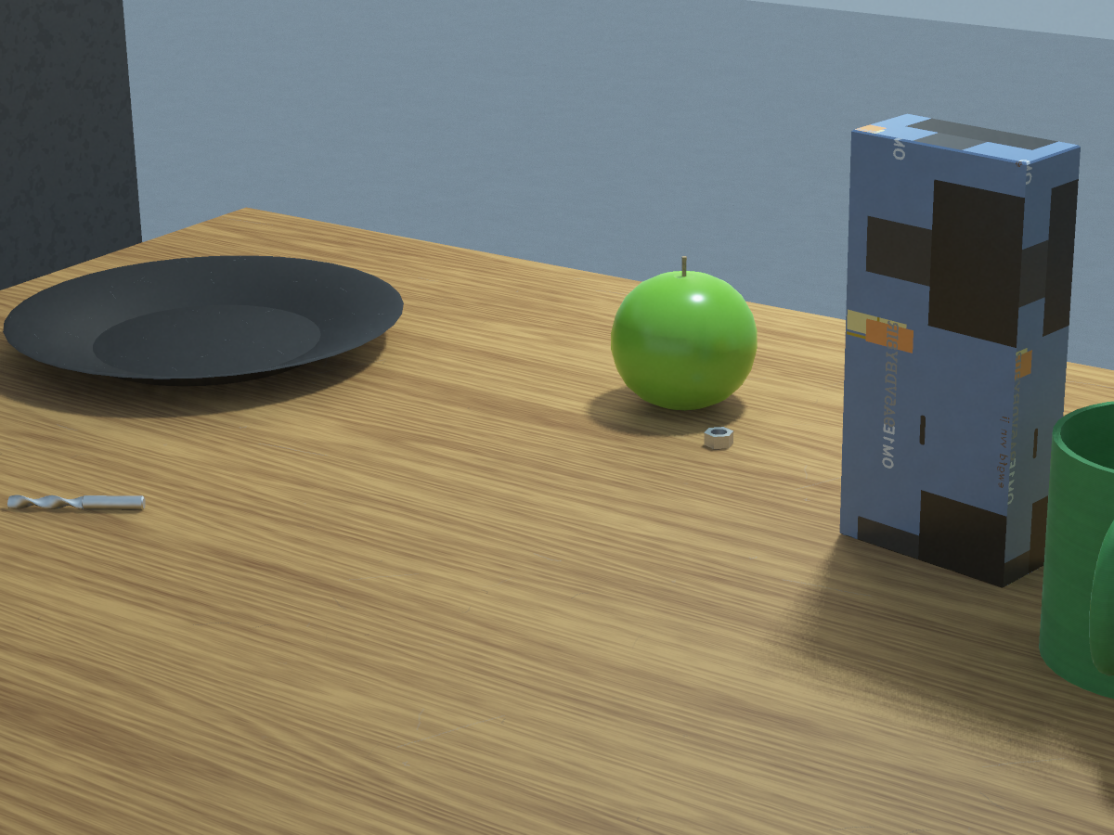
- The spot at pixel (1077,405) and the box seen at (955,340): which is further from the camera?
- the spot at pixel (1077,405)
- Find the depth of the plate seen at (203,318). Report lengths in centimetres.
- roughly 134.7 cm
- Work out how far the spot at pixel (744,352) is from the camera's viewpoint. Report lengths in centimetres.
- roughly 118.0 cm
